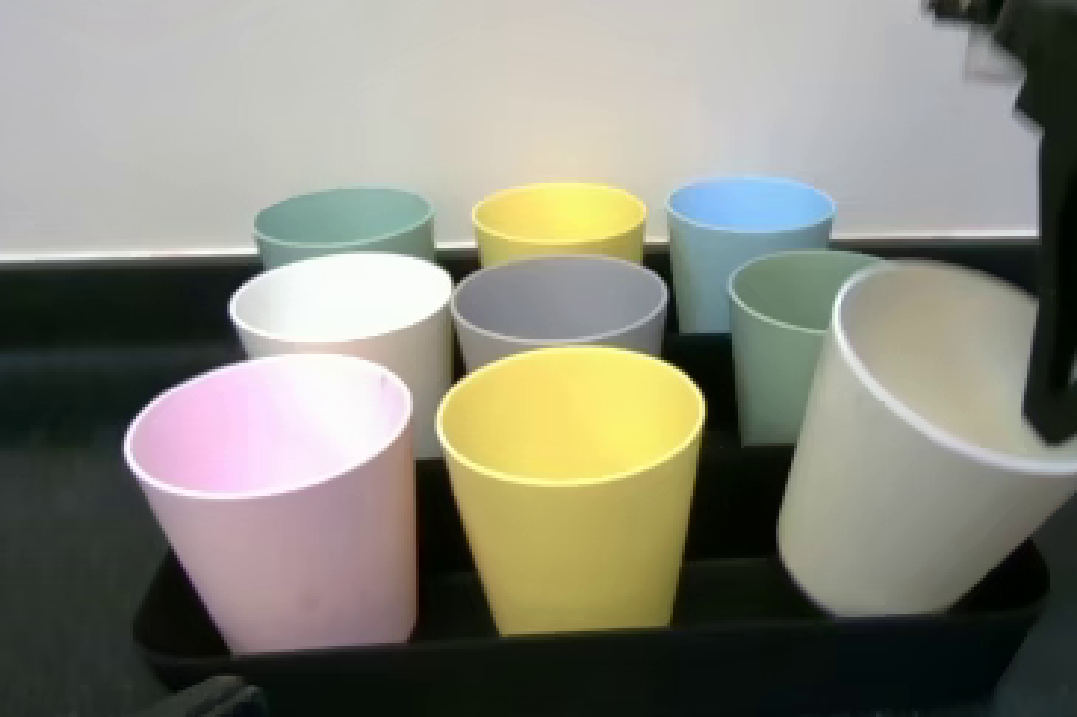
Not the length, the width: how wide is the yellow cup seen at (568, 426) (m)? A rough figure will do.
0.06 metres.
